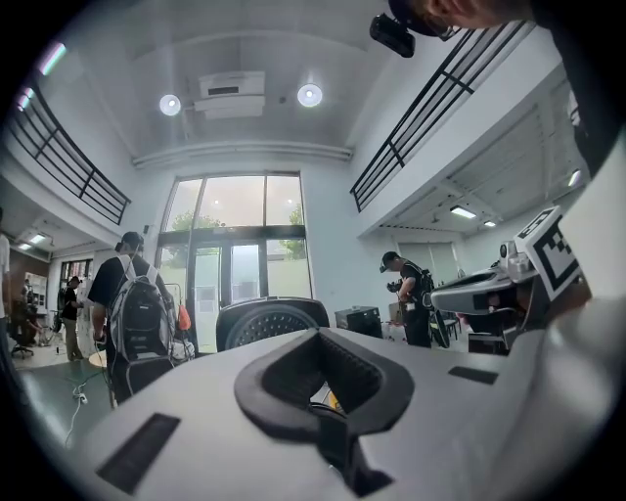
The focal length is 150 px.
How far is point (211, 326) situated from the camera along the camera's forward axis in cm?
238.0

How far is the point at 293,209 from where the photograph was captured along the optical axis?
3517 millimetres

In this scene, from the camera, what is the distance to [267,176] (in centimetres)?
362.6

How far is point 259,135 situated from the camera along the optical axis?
10.550ft

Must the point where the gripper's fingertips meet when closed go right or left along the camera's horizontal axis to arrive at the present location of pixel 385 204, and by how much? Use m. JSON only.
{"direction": "right", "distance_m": 1.210}

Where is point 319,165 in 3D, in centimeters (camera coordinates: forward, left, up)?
(383.2, -8.2, 249.7)

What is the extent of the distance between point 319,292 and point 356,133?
412.0cm

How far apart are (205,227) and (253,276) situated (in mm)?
1612

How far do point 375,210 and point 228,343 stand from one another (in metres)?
2.939

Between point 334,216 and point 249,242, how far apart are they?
200.1 centimetres

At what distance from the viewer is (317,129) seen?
10.637 ft

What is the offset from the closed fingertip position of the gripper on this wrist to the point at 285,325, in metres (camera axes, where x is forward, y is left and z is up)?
(0.211, 0.081, -0.115)

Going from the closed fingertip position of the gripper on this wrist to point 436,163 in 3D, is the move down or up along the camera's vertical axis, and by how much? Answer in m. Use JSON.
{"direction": "up", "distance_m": 1.176}

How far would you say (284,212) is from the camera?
3435 mm

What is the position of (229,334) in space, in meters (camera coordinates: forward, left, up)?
(0.271, 0.190, -0.176)

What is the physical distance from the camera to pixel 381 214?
8.251ft

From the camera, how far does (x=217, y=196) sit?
3.142 metres

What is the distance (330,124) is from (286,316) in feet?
14.690

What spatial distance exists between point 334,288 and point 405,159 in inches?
109.30

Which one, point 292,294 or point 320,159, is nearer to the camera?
point 292,294

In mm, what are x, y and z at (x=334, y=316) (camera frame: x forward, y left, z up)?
(2774, -347, -1248)

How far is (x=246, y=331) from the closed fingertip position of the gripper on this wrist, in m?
0.272

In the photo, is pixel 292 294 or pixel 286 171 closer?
pixel 292 294

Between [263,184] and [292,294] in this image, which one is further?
[263,184]

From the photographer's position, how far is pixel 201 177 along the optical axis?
314.1 cm
